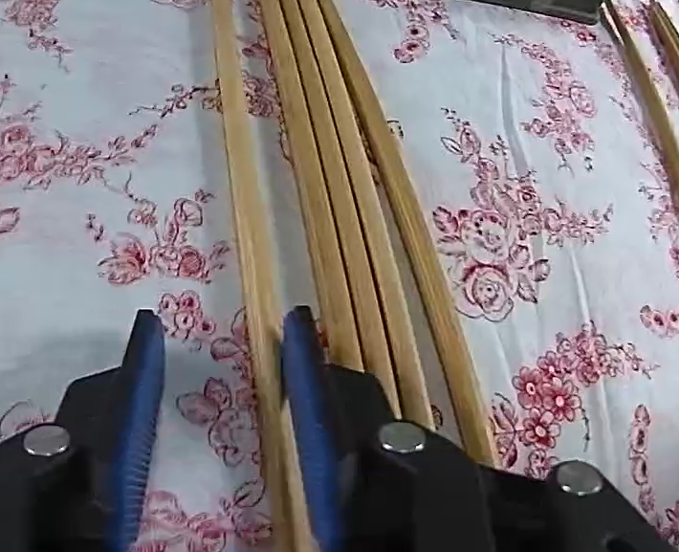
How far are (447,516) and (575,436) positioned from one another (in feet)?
0.319

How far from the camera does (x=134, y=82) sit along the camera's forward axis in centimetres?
15.6

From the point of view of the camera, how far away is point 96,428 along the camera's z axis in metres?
0.082

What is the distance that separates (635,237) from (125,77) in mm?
180

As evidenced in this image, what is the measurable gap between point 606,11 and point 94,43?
0.860ft

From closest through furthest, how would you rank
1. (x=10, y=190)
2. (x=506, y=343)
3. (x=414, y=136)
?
(x=10, y=190)
(x=506, y=343)
(x=414, y=136)

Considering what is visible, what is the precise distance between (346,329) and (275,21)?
0.106 metres

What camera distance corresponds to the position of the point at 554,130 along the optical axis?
8.06 inches

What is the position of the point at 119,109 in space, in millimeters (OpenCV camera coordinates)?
(-61, -46, 150)

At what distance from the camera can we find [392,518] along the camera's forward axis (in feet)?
0.250

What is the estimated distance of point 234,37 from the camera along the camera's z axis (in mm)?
177

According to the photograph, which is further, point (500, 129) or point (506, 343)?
point (500, 129)

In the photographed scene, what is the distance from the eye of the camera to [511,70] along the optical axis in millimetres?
214

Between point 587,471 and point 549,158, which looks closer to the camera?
point 587,471

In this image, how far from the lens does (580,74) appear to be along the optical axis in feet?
0.761

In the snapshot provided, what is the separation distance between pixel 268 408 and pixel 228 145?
7.2 centimetres

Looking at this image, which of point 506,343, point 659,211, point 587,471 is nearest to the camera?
point 587,471

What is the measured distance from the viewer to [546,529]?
0.076 metres

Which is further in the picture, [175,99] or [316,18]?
[316,18]

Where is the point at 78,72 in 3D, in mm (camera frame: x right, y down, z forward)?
(-75, -58, 152)

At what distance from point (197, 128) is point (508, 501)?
0.406 feet

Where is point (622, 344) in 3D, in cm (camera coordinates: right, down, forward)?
(9.0, 2.4, 17.1)

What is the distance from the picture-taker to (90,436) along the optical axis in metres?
0.080
